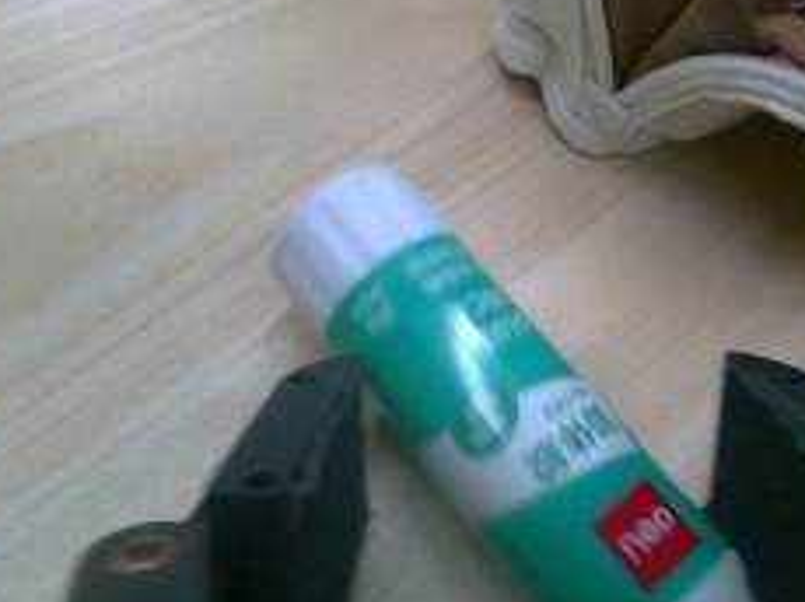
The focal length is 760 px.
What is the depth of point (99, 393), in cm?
11.2
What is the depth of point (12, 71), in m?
0.133
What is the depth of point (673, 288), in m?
0.141
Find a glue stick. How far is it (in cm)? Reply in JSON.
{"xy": [533, 470], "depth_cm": 9.5}
